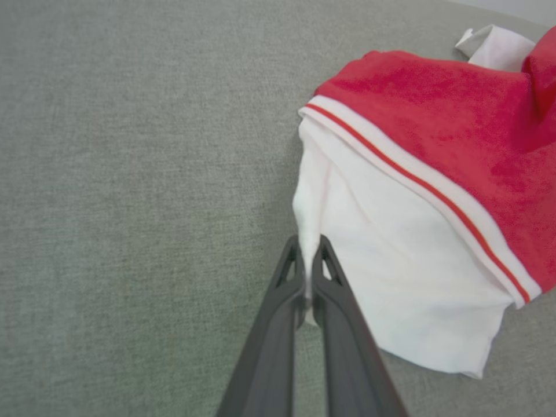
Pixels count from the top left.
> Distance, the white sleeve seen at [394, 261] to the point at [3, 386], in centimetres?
14.9
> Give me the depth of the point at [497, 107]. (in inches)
5.6
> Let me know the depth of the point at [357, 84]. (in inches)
5.9
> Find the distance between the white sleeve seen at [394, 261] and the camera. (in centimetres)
12.3
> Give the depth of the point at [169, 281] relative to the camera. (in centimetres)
11.5
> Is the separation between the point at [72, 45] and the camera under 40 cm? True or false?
True
